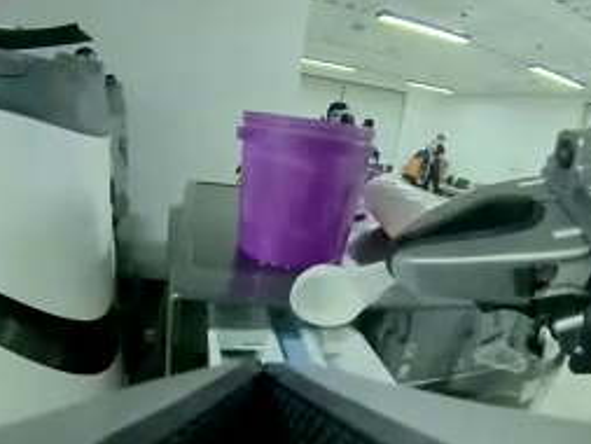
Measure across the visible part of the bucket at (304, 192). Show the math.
Physical size ~ 13.1 cm
Edge pixels: (242, 188), (358, 200)
Apparent size = sqrt((358 - 242)**2 + (200 - 188)**2) = 117 px
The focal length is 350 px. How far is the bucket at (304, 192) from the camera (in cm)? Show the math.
Distance = focal length * physical size / apparent size = 350 * 13.1 / 117 = 39.2 cm
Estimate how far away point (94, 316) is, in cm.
50.3
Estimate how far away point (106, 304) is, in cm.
54.5
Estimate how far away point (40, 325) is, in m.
0.42
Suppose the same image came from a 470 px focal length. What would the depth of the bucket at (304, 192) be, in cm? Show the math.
Distance = focal length * physical size / apparent size = 470 * 13.1 / 117 = 52.6 cm
